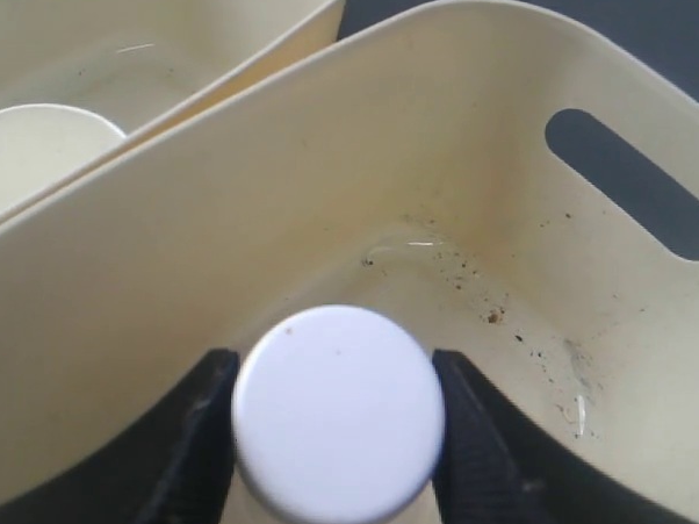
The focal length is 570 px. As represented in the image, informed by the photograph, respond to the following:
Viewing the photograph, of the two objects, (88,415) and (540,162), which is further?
(540,162)

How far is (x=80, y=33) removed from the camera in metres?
0.310

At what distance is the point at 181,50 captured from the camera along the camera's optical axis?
0.331 m

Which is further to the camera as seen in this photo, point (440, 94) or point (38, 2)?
point (38, 2)

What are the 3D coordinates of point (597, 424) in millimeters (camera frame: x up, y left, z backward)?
(-75, -114, -271)

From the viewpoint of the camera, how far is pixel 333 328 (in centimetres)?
10.3

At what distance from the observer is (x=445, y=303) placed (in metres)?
0.297

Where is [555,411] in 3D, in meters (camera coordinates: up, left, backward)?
(-0.071, -0.097, -0.278)

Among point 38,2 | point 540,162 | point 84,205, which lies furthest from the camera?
point 38,2

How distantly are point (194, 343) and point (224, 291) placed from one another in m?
0.027

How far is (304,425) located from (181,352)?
15.2 centimetres

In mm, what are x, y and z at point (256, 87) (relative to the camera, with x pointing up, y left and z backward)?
(49, 26, -160)

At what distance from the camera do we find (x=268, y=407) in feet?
0.298

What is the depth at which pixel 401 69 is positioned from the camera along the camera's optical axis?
0.651 ft

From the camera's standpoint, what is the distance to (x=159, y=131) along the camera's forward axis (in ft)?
0.486

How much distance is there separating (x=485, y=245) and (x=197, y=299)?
0.153 meters

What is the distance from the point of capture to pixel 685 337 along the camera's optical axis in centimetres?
22.4

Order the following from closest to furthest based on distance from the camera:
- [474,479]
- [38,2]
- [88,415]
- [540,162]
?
[474,479] < [88,415] < [540,162] < [38,2]

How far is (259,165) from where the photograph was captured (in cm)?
18.2

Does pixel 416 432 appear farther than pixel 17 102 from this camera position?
No

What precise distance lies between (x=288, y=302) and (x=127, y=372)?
0.090 m

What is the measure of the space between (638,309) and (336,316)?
0.604 feet

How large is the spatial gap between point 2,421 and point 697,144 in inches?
8.98
